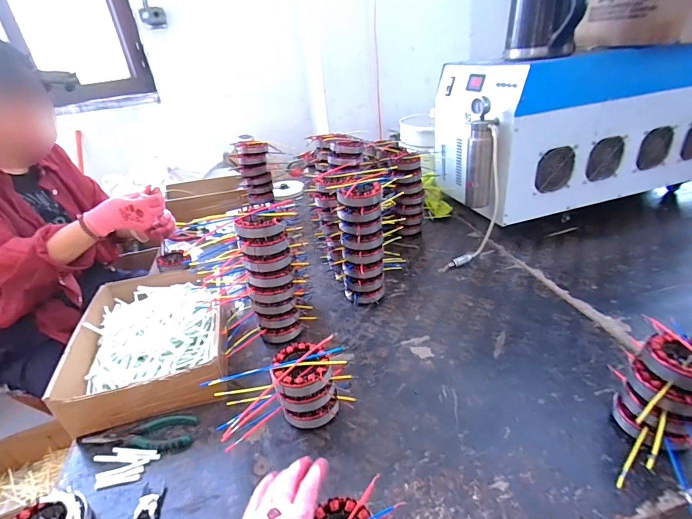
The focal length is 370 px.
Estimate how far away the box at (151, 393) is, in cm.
70.9
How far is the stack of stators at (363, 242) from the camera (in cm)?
77.7
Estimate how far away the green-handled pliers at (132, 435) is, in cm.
56.1
